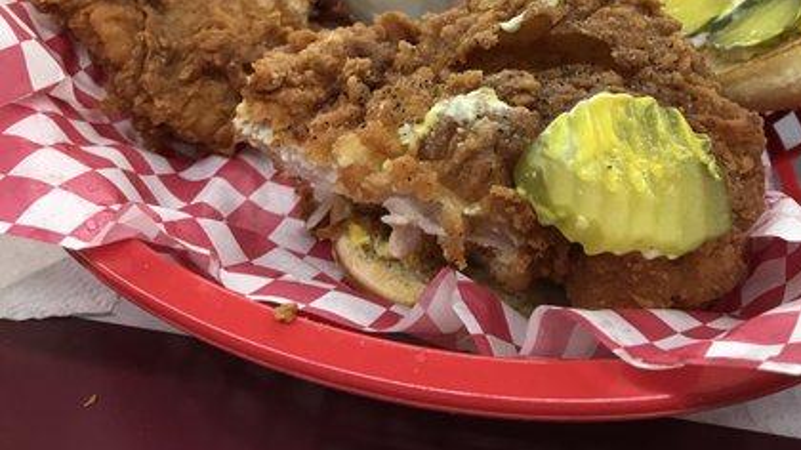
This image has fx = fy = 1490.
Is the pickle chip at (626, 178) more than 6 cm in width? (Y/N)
N
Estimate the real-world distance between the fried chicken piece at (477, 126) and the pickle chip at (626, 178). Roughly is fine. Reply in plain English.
As the crow flies, the fried chicken piece at (477, 126) to the pickle chip at (626, 178) is 4 cm.
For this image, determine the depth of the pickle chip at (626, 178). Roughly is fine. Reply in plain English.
From the viewpoint of this photo, the pickle chip at (626, 178) is 36 cm away.
